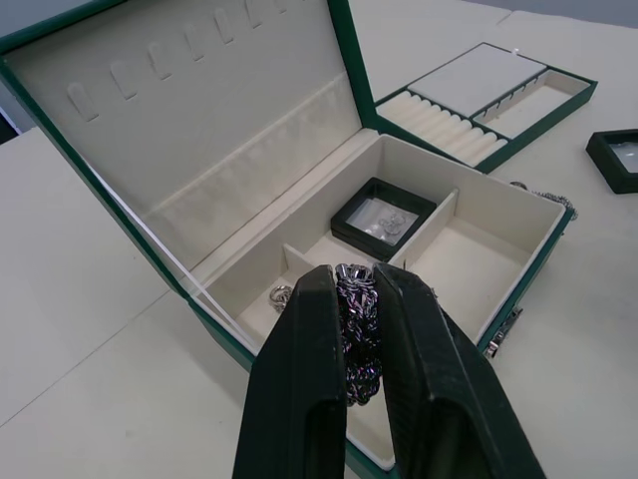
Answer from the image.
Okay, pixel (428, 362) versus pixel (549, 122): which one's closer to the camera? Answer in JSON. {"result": "pixel (428, 362)"}
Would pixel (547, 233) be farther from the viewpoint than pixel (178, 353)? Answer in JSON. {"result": false}
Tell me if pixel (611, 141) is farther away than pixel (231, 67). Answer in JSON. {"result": true}
